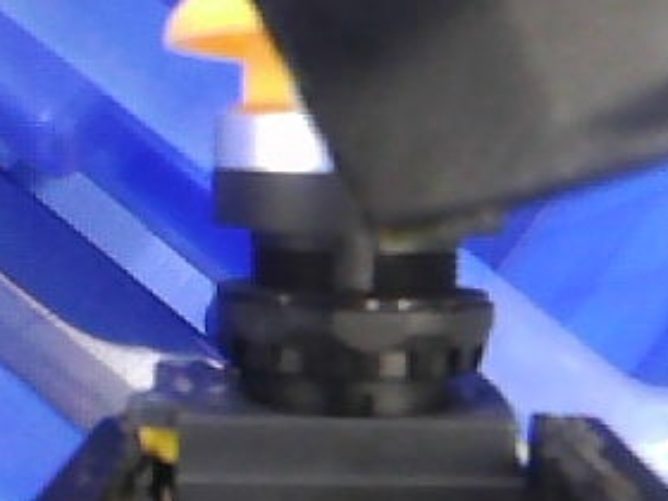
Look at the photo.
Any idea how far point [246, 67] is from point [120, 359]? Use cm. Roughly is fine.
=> 12 cm
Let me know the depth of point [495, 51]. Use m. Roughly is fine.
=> 0.07 m
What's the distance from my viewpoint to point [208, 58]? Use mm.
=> 162 mm
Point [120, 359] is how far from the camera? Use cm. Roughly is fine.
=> 22 cm
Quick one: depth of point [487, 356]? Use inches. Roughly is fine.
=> 7 in
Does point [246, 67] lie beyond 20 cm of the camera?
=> no
